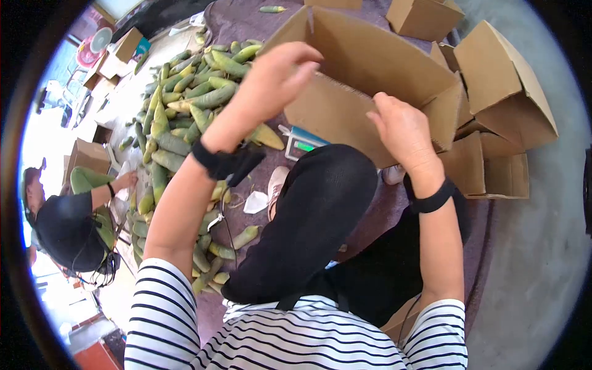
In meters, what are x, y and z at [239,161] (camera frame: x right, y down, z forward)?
(-0.097, -0.042, 0.250)

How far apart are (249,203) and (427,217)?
0.61m

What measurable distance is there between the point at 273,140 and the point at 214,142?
501 mm

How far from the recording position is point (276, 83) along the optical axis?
0.17m

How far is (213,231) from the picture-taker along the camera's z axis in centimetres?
66.3

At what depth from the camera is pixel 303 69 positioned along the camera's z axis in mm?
190

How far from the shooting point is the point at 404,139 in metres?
0.22

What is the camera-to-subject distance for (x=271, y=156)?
696 mm

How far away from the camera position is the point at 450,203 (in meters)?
0.21

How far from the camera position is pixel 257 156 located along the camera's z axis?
0.852ft

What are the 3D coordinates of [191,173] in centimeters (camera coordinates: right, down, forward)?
(-13.5, -2.2, 18.6)

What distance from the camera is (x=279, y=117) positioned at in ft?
2.23

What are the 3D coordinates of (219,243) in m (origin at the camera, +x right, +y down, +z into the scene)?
(-0.349, 0.198, 0.661)

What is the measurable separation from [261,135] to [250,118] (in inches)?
19.21

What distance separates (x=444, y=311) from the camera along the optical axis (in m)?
0.18
